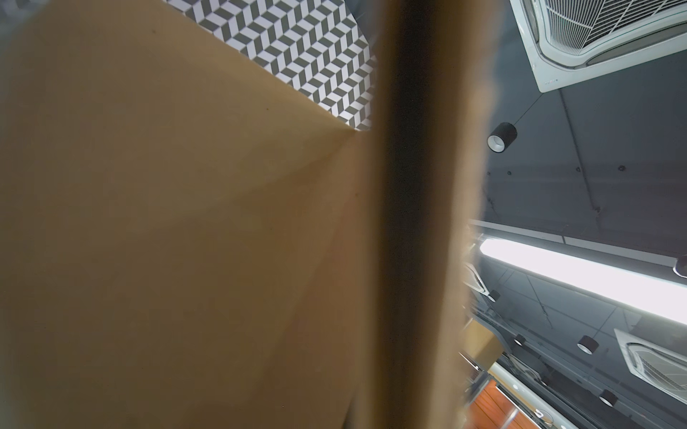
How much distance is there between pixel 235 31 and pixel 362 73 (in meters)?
0.302

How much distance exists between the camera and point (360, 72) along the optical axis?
0.645 meters

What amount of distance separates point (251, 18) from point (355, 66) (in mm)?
253

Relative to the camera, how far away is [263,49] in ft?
1.788

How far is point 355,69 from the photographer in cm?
63.7

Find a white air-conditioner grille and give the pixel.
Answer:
(595, 33)

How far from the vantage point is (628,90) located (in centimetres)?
129.9

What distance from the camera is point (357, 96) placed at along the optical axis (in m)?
0.653

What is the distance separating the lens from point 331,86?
2.034ft

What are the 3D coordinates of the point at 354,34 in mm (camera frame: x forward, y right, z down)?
(620, -24, -477)

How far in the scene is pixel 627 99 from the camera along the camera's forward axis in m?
1.323

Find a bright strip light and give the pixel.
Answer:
[576,275]

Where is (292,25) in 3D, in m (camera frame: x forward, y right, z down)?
(0.559, -0.168, -0.448)

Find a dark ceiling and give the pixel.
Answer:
(613, 166)

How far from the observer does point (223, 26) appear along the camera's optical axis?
50.8 centimetres
